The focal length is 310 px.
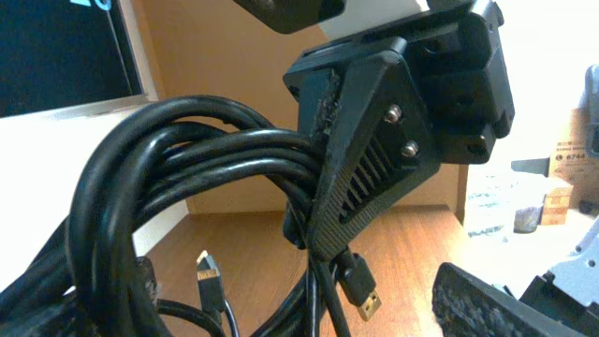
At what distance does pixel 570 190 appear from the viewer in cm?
209.5

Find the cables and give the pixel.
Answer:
(187, 168)

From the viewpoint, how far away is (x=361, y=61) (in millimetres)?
123

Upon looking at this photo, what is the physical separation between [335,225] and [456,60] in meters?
0.080

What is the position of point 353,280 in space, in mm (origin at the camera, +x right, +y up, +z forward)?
(21, -45, 122)

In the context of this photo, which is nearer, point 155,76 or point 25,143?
point 25,143

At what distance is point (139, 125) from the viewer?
0.079 metres

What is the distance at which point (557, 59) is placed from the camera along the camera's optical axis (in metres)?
1.901

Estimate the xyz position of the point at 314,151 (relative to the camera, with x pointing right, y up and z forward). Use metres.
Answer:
(0.005, 0.007, 0.113)

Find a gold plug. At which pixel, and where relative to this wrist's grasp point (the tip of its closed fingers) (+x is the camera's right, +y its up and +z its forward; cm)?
(361, 290), offset (2.6, -1.6, 2.8)

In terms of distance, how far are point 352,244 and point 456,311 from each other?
0.662 meters

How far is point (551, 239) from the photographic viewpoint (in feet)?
6.794

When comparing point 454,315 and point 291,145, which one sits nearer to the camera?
point 454,315

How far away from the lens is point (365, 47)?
13.1cm

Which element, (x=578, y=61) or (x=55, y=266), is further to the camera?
(x=578, y=61)

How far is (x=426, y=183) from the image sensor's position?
84.7 cm

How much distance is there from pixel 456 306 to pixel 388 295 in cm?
52.5

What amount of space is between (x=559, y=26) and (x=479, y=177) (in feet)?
3.311

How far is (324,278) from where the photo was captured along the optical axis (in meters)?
0.113
